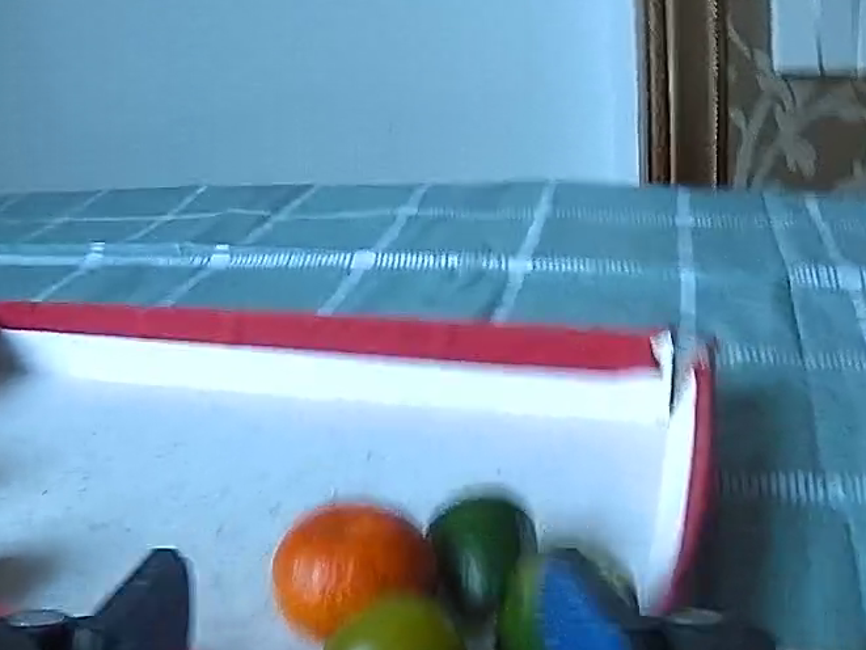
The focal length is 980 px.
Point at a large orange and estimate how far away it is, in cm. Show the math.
Pixel: (351, 553)
Edges: (277, 594), (418, 530)
Apparent size = √((418 − 277)² + (594 − 530)²) = 155 px
Actual size ≈ 4.2 cm
Depth = focal length × actual size ÷ apparent size = 980 × 4.2 ÷ 155 = 26.6 cm
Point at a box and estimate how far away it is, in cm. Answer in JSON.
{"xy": [83, 435], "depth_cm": 39.0}
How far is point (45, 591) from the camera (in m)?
0.29
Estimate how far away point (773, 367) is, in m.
0.40
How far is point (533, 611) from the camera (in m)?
0.23
